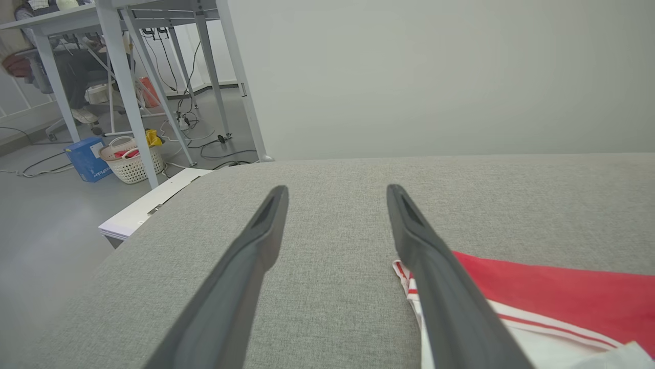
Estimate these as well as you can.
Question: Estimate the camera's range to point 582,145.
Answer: 559 millimetres.

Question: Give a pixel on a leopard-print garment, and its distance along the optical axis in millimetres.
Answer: This photo doesn't show any leopard-print garment.

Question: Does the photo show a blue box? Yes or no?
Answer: Yes

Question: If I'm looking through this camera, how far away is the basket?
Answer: Its depth is about 1216 millimetres.

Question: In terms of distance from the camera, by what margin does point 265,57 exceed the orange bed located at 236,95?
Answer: This image doesn't seem to have an orange bed in it.

